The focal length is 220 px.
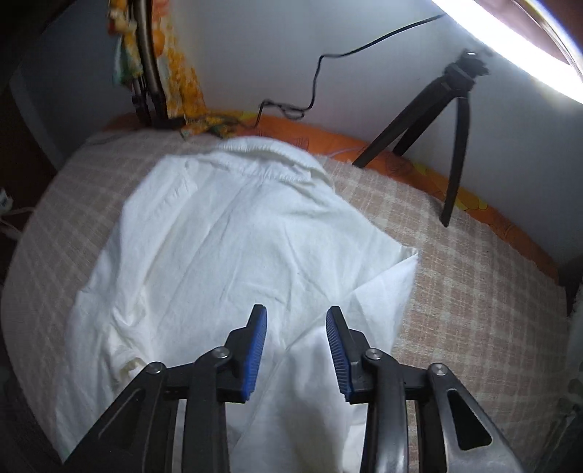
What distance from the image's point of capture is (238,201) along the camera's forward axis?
0.226m

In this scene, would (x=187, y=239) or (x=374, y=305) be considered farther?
(x=187, y=239)

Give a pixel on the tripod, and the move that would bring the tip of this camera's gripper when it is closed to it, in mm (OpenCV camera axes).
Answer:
(462, 130), offset (168, -158, 25)

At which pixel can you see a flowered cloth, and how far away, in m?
(179, 84), 0.272 m

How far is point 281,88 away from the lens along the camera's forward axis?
275 mm

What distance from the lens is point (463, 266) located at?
215mm

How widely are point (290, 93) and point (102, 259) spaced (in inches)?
13.21

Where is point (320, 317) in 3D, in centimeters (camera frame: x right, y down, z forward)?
(2.2, 5.3, 17.8)

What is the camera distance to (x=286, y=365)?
0.149 meters

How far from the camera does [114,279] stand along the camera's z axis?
0.170 m

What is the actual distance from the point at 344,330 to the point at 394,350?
119mm

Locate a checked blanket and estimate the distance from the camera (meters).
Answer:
[473, 284], 0.206 meters

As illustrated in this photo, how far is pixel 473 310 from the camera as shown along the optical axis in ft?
0.631

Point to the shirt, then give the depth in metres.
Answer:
(226, 262), 0.200 metres

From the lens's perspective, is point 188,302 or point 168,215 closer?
point 188,302

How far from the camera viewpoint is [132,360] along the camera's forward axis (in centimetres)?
14.1

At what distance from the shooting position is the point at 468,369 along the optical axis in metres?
0.164

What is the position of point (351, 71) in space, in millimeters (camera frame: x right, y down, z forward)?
(75, -232, 215)

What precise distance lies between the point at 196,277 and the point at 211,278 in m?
0.015

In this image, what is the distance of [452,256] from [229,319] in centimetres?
25.1

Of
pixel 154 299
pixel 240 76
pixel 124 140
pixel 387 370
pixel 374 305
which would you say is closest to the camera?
pixel 387 370
